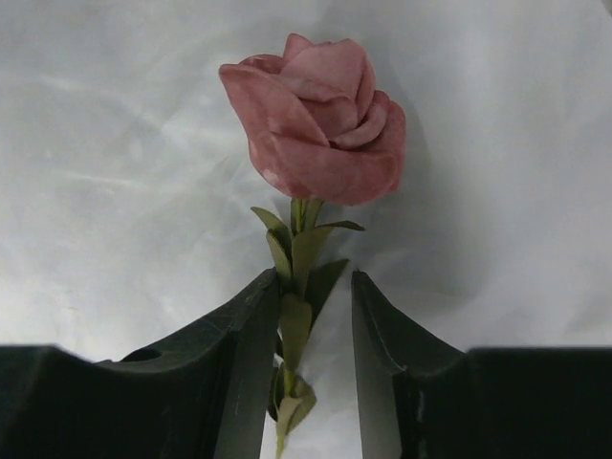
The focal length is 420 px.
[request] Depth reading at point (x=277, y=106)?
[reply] That's 9.8 cm.
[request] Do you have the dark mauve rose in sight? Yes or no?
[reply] yes
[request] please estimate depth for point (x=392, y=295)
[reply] Somewhere near 15.0 cm.
